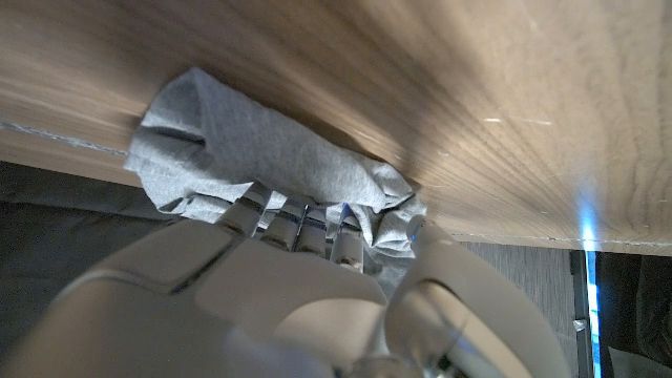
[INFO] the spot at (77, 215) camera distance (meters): 0.36
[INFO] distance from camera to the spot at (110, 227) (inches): 15
